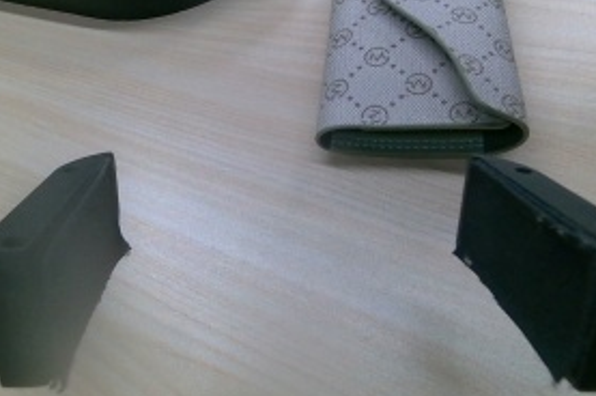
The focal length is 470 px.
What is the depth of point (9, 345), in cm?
6.6
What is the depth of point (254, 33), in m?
0.21
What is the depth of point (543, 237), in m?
0.07
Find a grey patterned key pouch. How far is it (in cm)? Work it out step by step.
Pixel: (422, 97)
Edges: (332, 31), (508, 31)
Size in pixels = 508 − 332 = 176 px
Actual size ≈ 6.0 cm
Depth = focal length × actual size / size in pixels = 470 × 6.0 / 176 = 16.0 cm
